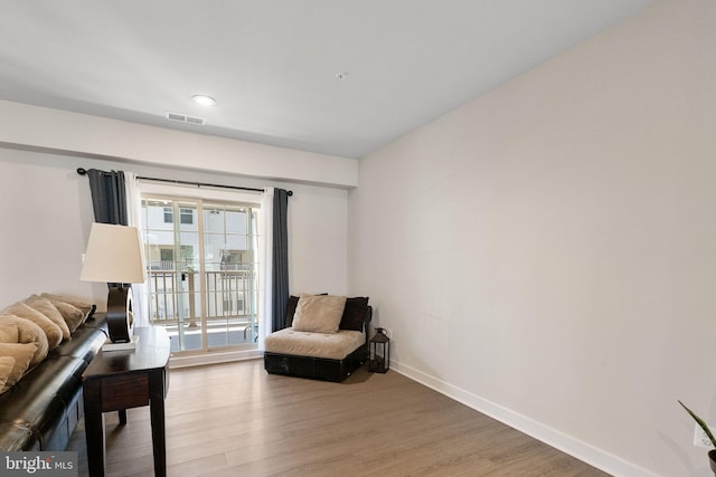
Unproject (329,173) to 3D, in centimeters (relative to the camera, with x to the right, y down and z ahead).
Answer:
(-40, -91, 440)

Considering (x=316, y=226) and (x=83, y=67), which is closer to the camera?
(x=83, y=67)

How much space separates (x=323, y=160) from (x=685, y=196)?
11.8ft

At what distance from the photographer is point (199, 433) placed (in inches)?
91.8

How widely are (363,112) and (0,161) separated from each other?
3.52 metres

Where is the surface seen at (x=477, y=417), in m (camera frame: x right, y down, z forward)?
(1.00, 1.50, 2.62)

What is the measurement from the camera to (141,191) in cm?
361

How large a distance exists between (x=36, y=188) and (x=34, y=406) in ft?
9.14

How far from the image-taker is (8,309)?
2113 millimetres

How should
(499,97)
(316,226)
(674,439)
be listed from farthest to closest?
(316,226)
(499,97)
(674,439)

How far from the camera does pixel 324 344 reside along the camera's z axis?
3.38 m

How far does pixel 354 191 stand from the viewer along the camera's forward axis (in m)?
4.70

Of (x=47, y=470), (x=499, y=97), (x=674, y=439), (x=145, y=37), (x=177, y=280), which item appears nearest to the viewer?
(x=47, y=470)

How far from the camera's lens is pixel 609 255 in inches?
76.2

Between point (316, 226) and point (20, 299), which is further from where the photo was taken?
point (316, 226)

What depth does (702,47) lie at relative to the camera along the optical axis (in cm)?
159

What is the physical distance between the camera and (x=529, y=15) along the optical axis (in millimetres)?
1821

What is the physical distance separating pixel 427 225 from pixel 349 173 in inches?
66.7

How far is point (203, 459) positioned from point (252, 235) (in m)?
2.74

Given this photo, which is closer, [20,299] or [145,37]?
[145,37]

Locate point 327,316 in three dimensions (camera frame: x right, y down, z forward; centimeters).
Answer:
(-38, 97, 387)

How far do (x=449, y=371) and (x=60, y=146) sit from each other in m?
4.36

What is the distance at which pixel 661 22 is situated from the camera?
1729mm
